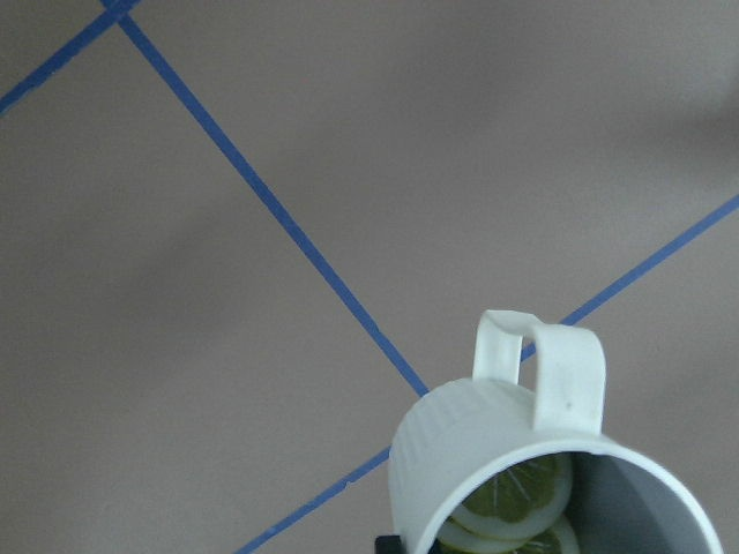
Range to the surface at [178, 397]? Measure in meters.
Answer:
about 0.438 m
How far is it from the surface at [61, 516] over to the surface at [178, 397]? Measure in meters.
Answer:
about 0.150 m
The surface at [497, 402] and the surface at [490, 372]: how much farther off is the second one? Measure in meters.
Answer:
about 0.041 m
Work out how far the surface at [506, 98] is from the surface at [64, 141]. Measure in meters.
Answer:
about 0.325 m
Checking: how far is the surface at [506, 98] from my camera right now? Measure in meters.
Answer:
about 0.405 m
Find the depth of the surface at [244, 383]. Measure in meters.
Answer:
about 0.441 m
